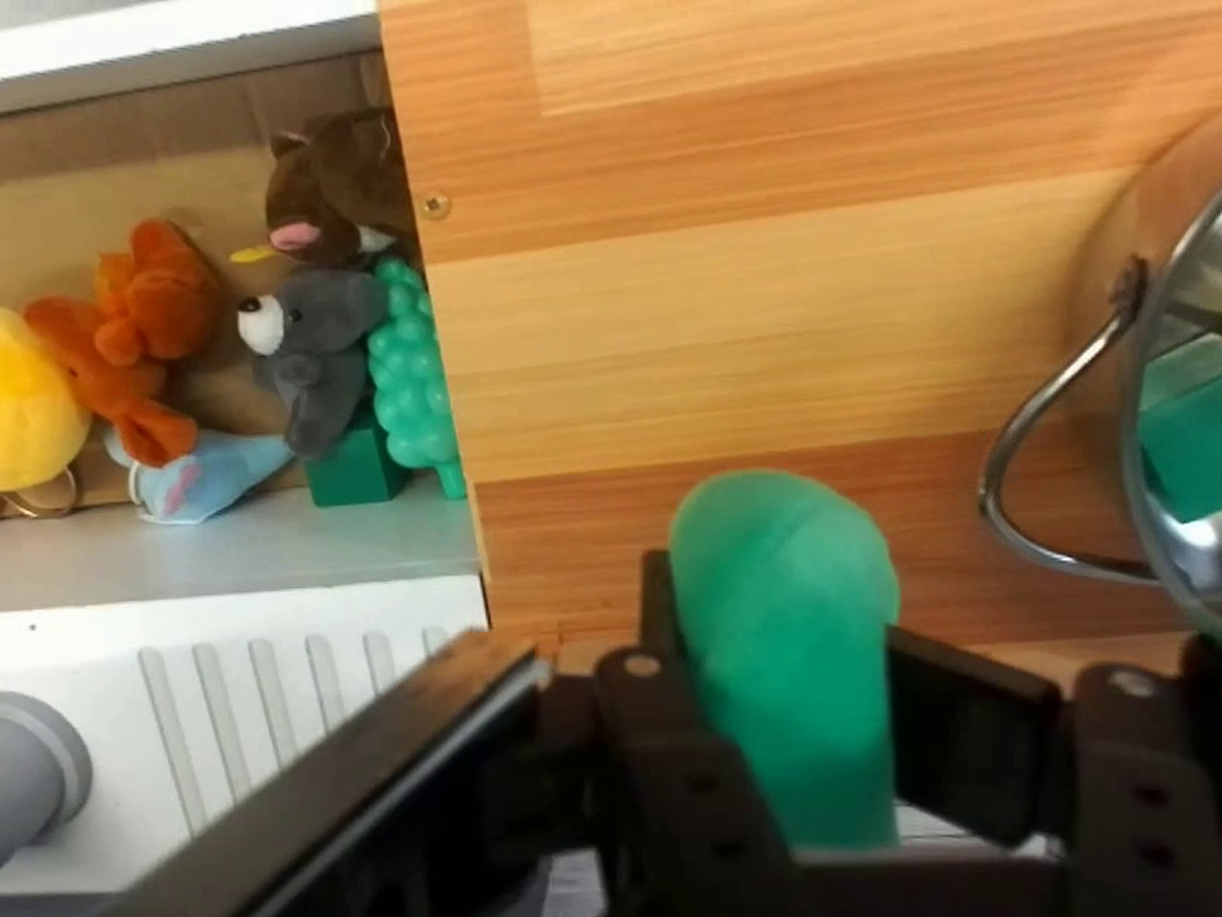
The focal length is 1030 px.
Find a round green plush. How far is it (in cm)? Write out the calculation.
Pixel: (412, 407)
Endpoints: (385, 260), (424, 467)
Apparent size = sqrt((424 - 385)^2 + (467 - 260)^2) = 211 px
True size ≈ 7.4 cm
Distance from the camera = focal length * true size / apparent size = 1030 * 7.4 / 211 = 36.1 cm
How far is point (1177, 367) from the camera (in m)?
0.24
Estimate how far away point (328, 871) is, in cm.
9.3
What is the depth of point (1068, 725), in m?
0.11
